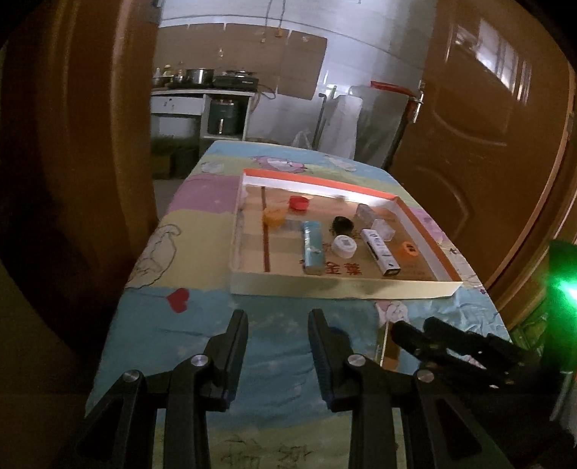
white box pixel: <380, 251>
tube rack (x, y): not found
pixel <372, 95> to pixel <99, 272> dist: 194.8 cm
